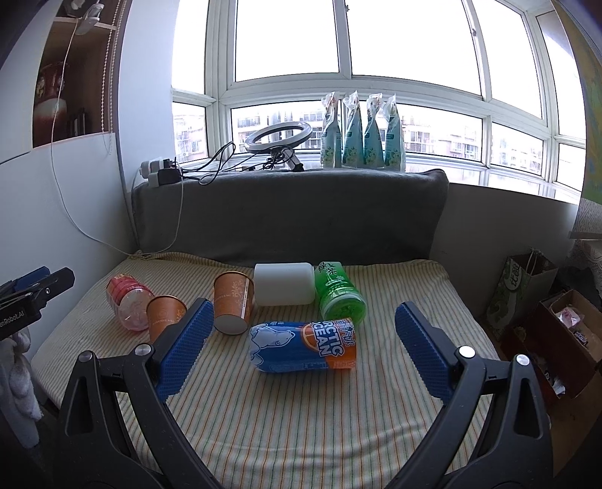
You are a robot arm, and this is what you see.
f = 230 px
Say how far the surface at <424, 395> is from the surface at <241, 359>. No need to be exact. around 0.24 m
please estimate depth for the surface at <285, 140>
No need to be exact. around 0.70 m
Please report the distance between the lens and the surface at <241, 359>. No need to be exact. around 0.28 m
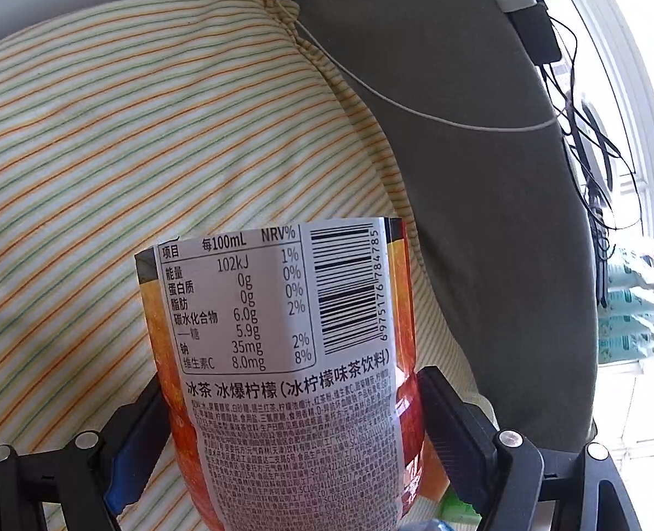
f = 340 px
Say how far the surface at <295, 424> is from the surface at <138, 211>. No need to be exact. around 0.13 m
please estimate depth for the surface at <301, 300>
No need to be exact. around 0.07 m
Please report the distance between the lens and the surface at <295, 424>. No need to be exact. around 0.07 m
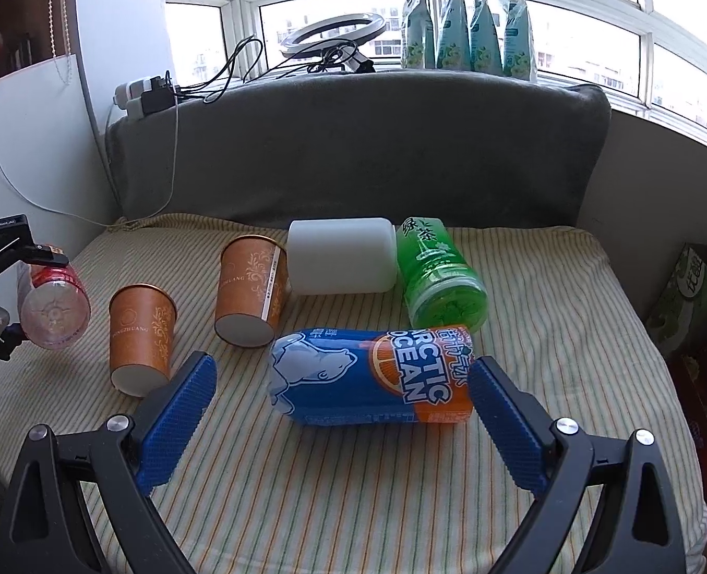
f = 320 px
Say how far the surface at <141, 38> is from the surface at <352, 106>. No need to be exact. around 0.62 m
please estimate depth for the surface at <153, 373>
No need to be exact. around 0.21 m
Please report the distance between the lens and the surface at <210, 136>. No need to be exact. around 0.41 m
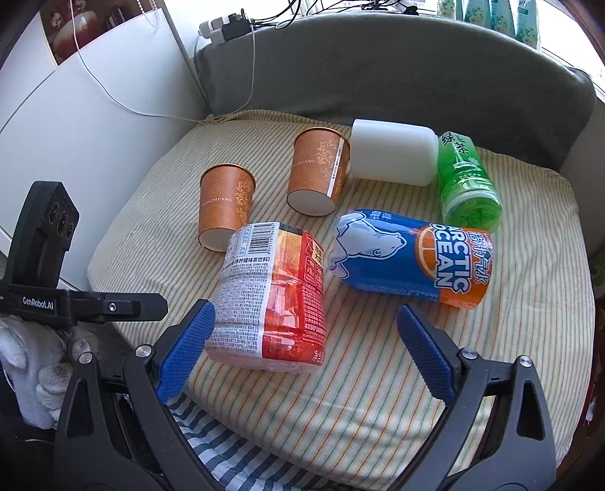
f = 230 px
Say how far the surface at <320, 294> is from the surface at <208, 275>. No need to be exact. around 0.15 m
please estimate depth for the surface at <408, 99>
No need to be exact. around 0.31 m
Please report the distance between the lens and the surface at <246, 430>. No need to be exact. around 0.15 m
